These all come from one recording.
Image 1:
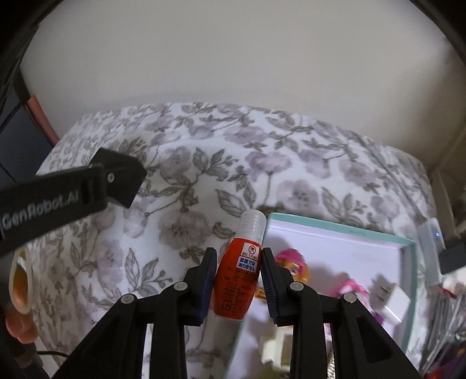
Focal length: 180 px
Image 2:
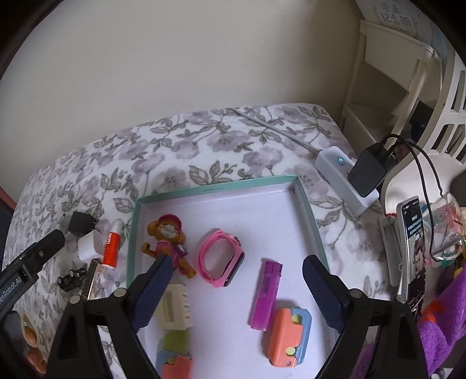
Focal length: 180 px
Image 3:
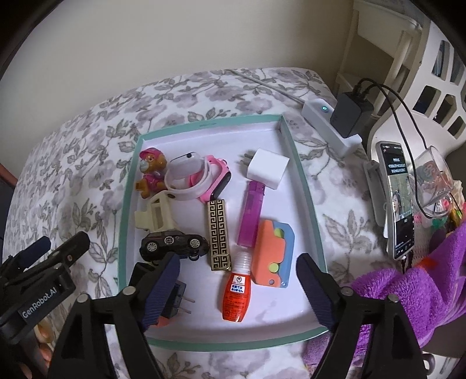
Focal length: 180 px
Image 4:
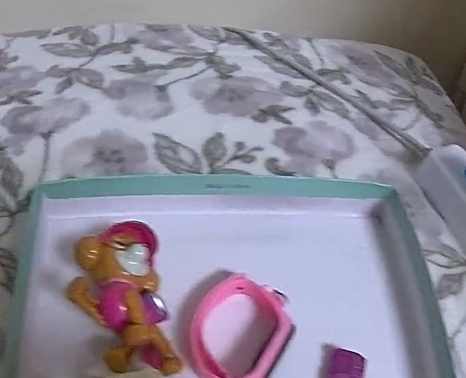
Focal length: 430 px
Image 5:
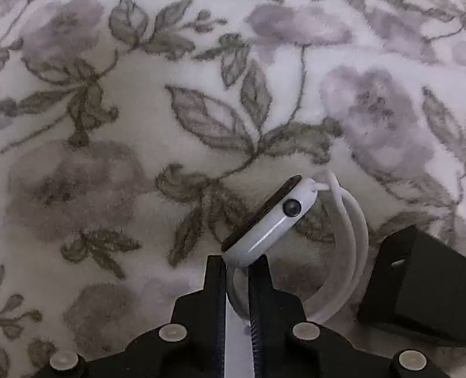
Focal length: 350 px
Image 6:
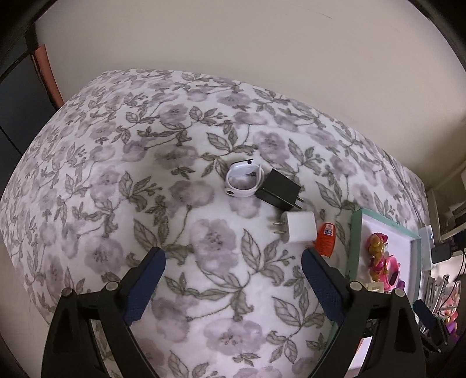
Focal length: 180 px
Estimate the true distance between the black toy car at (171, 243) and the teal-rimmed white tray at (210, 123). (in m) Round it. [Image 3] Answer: 0.18 meters.
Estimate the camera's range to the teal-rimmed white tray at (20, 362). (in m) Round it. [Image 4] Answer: 0.17 meters.
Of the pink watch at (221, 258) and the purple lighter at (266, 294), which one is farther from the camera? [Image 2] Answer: The pink watch.
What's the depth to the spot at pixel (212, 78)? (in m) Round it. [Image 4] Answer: 0.37 meters.
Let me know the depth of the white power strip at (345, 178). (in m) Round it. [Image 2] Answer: 0.23 meters.
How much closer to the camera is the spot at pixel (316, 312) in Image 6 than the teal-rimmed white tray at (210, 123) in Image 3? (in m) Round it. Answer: 0.06 meters.
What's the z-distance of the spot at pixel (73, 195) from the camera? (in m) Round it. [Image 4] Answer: 0.24 meters.
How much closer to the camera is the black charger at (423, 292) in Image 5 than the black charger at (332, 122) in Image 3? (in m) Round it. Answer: 0.11 meters.
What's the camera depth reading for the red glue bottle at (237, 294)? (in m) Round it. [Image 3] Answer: 0.16 meters.
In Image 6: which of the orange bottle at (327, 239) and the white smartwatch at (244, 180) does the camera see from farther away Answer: The white smartwatch.
